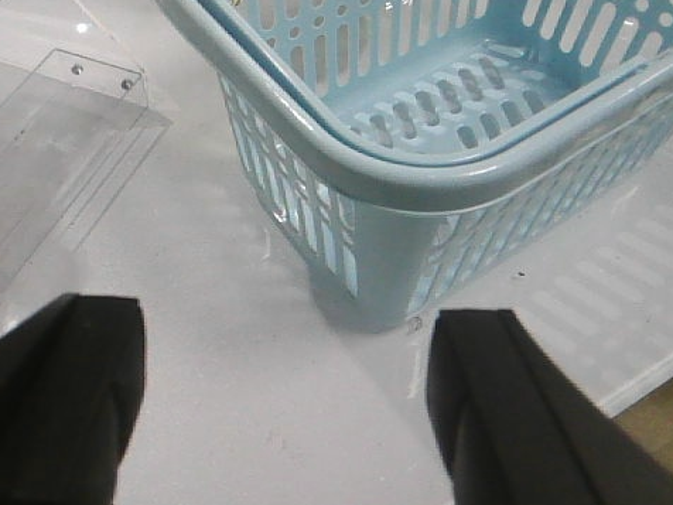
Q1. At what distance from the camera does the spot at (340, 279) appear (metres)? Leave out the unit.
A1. 0.410

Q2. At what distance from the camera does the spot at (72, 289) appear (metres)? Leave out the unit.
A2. 0.437

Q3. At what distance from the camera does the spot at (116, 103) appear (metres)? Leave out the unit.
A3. 0.528

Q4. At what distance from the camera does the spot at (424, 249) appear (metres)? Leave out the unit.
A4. 0.329

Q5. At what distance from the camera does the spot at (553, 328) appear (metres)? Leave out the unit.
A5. 0.429

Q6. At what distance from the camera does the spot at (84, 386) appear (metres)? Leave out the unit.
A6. 0.092

